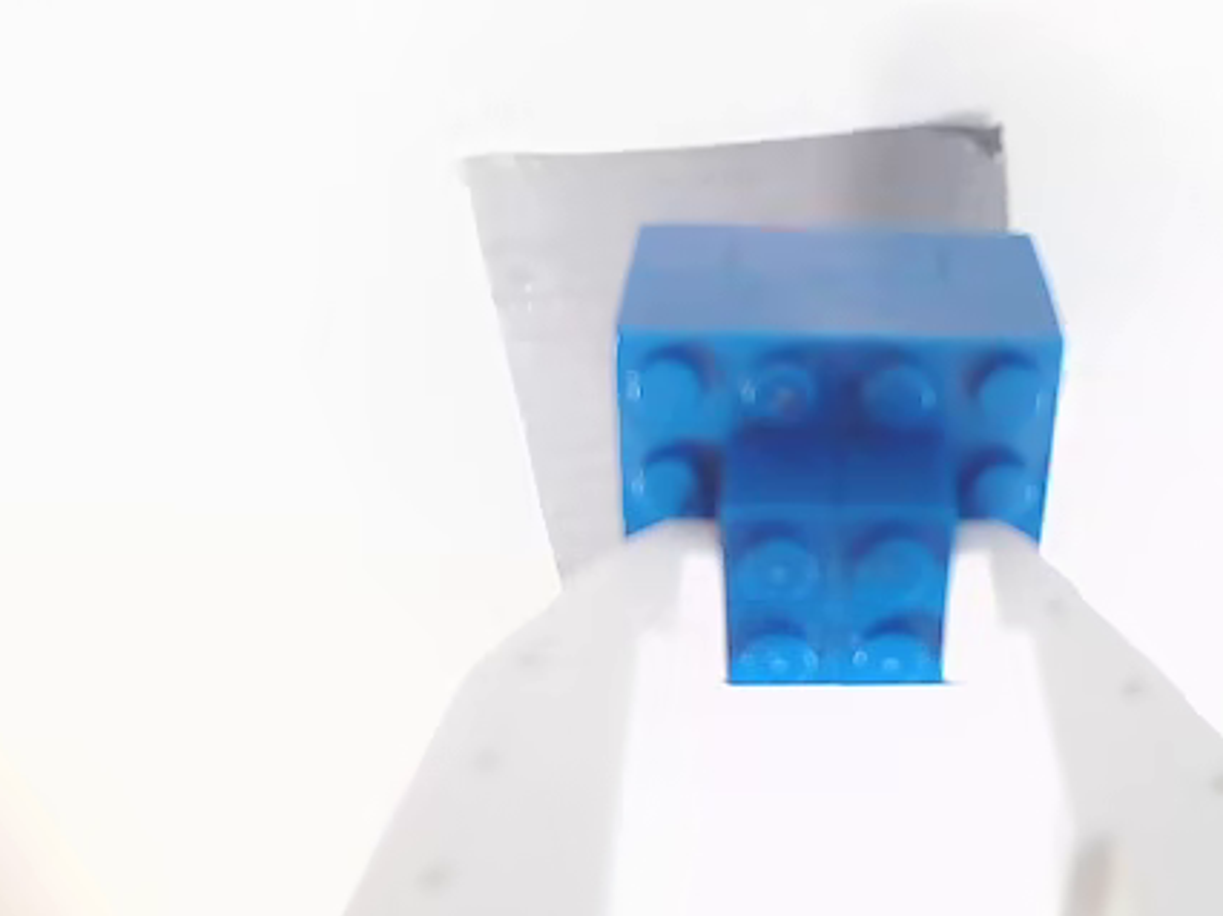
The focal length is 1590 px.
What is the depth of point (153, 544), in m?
0.175
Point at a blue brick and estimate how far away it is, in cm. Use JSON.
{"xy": [839, 394], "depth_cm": 11.8}
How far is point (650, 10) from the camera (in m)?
0.142
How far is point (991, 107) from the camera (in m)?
0.143
